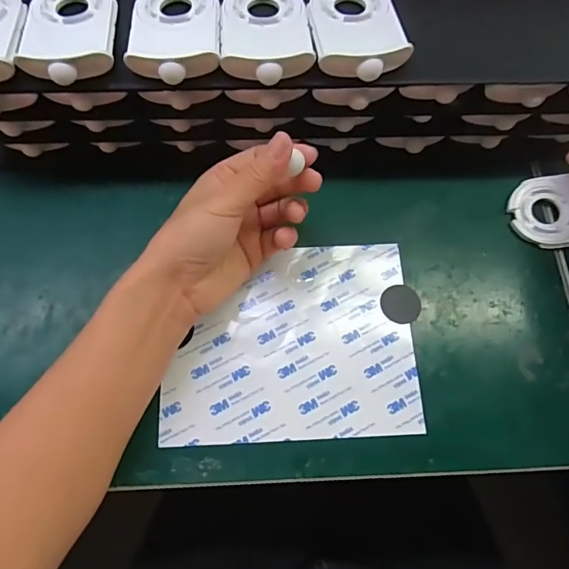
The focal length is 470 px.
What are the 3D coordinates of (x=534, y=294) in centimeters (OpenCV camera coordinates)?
(18.3, 0.7, 35.2)

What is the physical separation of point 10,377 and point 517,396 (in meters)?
0.346

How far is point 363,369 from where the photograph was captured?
1.077ft

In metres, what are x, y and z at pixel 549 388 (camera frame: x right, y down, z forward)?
(0.180, 0.071, 0.328)

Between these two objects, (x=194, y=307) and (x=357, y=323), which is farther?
(x=357, y=323)

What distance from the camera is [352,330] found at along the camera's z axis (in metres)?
0.338

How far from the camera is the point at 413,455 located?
311 mm

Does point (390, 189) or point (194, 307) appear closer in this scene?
point (194, 307)

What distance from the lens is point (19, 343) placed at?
1.083 ft

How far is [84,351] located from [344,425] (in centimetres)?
16.9

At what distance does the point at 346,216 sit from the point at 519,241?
0.132m

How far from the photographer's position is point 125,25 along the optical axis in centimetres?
31.1

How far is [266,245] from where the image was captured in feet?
1.100

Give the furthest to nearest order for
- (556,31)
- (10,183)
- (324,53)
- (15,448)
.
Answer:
(10,183) > (556,31) > (324,53) > (15,448)

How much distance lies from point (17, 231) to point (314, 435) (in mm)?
272

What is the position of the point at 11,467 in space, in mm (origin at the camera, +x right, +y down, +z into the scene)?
(-148, 99, 255)

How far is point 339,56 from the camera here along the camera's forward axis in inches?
11.62

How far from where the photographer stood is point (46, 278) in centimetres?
35.1

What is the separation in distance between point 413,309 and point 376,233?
6.4cm

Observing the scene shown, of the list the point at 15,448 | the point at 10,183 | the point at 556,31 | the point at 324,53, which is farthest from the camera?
the point at 10,183

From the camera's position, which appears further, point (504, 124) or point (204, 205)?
point (504, 124)

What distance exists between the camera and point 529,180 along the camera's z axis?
0.381m

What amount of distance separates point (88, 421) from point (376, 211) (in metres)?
0.251
